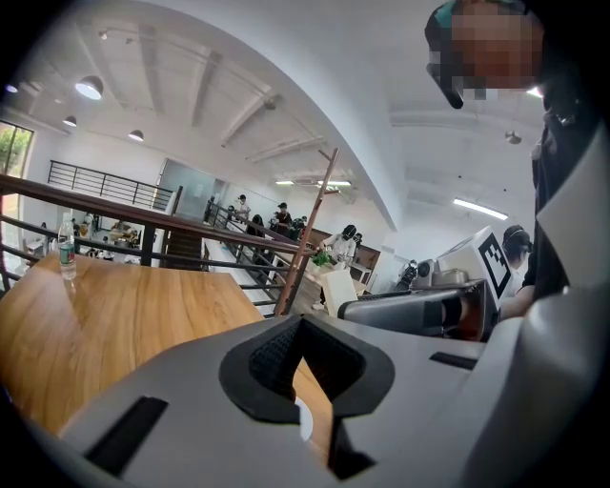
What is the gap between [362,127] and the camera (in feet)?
4.137

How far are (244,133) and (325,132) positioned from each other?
3973 millimetres

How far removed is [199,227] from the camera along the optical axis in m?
0.706

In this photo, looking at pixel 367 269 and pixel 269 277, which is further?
pixel 367 269

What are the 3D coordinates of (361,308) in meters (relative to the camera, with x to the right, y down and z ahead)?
(0.043, 0.046, 0.095)

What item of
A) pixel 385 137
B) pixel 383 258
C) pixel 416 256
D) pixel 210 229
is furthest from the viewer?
pixel 383 258

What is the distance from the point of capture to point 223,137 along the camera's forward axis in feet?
12.602

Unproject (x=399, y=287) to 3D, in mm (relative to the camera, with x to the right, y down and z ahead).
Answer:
(2399, 1034, 3078)

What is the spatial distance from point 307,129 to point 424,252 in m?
4.076

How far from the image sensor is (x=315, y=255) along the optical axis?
164.0 centimetres

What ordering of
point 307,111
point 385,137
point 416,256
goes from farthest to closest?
point 416,256, point 385,137, point 307,111

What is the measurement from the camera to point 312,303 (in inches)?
95.76

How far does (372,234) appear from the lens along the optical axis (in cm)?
404.8

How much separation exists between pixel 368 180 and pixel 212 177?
5.541 m

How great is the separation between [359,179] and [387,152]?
81.5 centimetres

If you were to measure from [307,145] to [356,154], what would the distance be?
96.64 inches

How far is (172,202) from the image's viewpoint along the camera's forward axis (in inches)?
130.24

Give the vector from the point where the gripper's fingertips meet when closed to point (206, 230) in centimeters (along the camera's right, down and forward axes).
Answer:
(-55.9, -14.2, 62.5)

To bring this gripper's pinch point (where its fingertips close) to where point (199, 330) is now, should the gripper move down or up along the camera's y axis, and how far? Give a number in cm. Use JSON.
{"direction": "down", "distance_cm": 21.5}

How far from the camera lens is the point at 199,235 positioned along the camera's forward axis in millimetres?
724

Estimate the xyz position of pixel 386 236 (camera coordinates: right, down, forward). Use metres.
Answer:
(2.408, -0.249, 3.777)

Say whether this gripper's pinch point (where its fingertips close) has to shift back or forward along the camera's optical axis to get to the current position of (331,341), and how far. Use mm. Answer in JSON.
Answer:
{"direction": "back", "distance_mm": 38}

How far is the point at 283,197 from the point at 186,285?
576.3cm

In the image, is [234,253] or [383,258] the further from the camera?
[383,258]

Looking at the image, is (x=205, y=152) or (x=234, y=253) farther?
(x=205, y=152)

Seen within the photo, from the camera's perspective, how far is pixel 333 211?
494.4 cm

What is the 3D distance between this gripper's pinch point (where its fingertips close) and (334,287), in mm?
26
